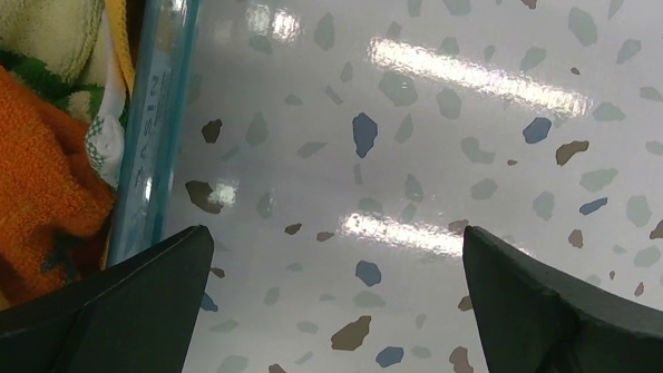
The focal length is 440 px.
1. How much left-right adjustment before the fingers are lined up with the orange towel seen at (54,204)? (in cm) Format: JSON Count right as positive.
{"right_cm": -7.7}
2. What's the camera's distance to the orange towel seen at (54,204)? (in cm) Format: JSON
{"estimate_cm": 12.0}
